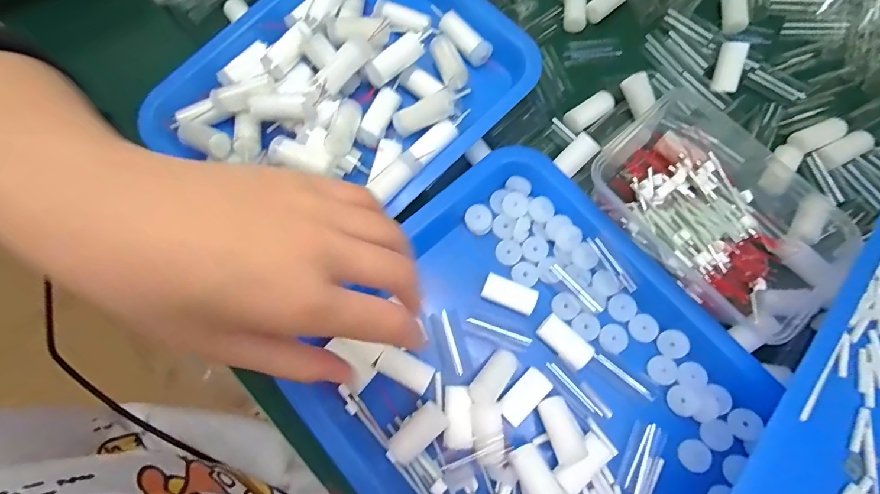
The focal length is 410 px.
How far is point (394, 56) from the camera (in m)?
0.325
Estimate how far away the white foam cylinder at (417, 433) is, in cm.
29.0
